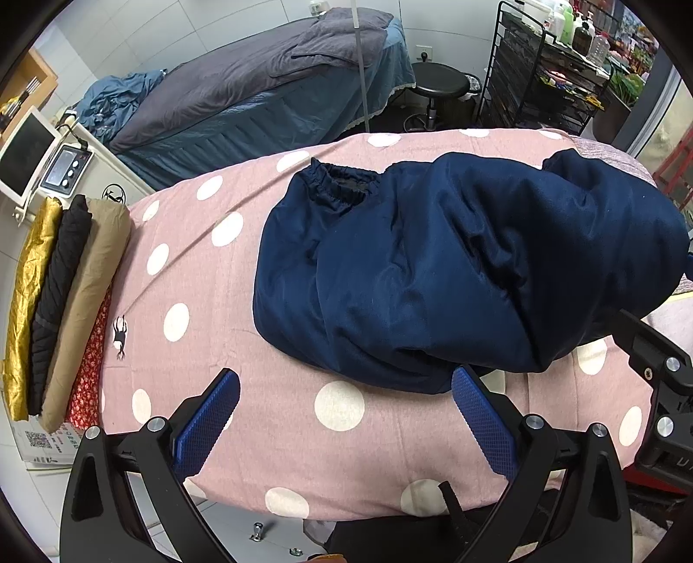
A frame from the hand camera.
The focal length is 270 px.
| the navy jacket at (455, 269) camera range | 176 mm |
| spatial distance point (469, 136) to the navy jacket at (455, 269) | 413 mm |
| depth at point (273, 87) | 696 mm |
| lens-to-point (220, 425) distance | 90 mm |
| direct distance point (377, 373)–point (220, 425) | 169 mm |
